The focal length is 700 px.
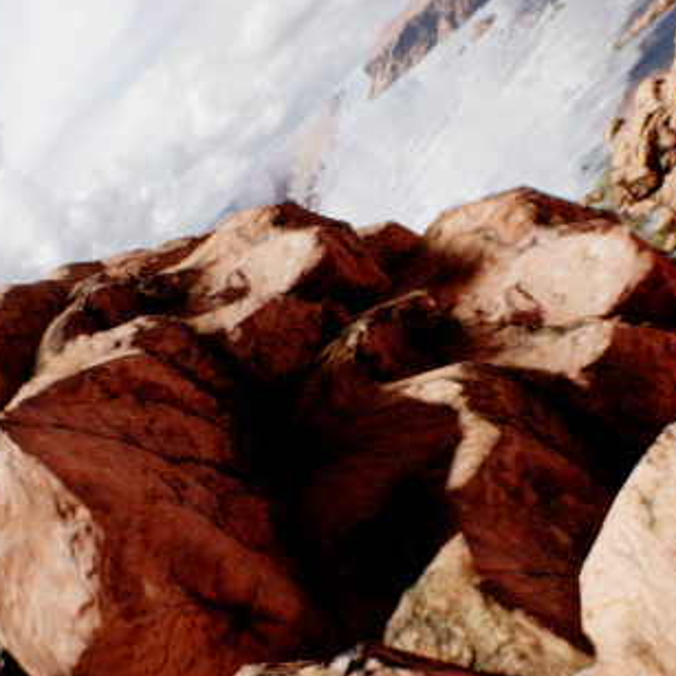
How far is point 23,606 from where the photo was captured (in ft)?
71.1

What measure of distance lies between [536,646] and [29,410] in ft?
58.7

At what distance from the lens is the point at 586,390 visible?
90.9 ft

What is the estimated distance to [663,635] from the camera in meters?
13.2

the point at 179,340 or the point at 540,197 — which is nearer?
the point at 179,340

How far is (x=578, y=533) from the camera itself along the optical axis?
71.0ft

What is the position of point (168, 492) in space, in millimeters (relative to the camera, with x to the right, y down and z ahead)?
(-5884, 5366, 23483)

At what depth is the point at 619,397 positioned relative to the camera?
27.5 meters

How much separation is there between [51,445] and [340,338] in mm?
14795

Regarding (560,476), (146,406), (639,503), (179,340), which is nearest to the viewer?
(639,503)

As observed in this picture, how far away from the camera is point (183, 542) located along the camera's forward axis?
2027cm

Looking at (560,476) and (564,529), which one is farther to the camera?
(560,476)

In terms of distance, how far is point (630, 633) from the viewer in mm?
13789

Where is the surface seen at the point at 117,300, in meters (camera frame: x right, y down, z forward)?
(-12.30, -1.94, 38.53)

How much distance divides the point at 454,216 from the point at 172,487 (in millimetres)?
25709

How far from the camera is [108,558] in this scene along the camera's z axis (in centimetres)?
1938

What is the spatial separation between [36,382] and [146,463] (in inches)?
411

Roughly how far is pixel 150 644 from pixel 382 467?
10.0 meters

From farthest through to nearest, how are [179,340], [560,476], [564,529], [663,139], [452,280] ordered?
[663,139], [452,280], [179,340], [560,476], [564,529]

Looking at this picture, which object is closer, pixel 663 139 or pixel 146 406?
pixel 146 406

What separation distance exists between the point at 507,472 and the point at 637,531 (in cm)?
746

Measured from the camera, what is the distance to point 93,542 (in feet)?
64.1

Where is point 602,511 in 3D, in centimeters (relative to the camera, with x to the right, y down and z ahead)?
(895, 606, 2442)
